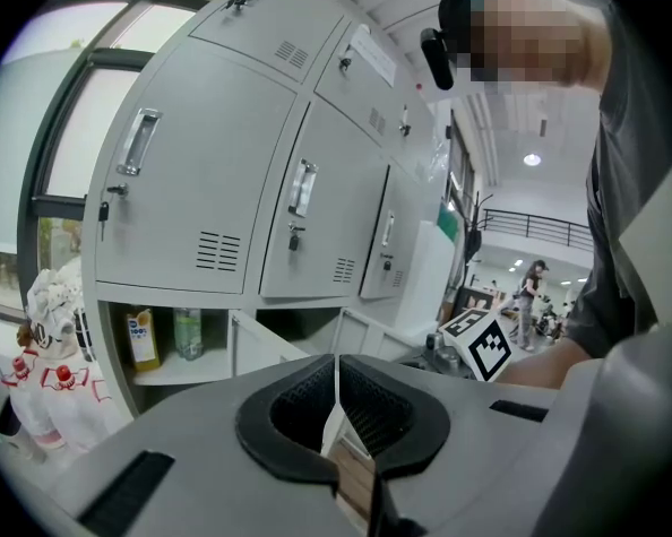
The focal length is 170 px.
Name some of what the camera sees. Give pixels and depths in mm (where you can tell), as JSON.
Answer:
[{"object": "carton", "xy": [139, 336]}, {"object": "bottle", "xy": [189, 331], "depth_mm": 338}]

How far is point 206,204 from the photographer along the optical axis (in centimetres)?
22.8

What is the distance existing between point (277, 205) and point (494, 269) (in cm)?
649.4

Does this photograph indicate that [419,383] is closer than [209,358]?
Yes

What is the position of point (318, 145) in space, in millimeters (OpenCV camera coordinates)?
(-37, -261, 317)

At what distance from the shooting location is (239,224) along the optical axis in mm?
270

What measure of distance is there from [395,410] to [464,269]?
5.348 ft

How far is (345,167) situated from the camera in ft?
1.23

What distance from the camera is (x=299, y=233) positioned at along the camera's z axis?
33.1 centimetres

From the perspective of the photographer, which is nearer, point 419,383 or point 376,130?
point 419,383

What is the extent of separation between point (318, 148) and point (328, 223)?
163 mm

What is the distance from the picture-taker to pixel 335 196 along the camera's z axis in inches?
14.68

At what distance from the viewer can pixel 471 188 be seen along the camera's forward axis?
4041 millimetres

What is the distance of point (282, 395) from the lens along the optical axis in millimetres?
61

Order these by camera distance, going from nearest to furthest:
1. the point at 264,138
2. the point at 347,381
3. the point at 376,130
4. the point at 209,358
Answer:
the point at 347,381 < the point at 264,138 < the point at 209,358 < the point at 376,130

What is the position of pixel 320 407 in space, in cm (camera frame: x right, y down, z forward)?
(-0.9, 8.0, 8.2)

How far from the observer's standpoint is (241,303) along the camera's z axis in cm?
30.0

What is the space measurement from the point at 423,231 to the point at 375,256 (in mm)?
337
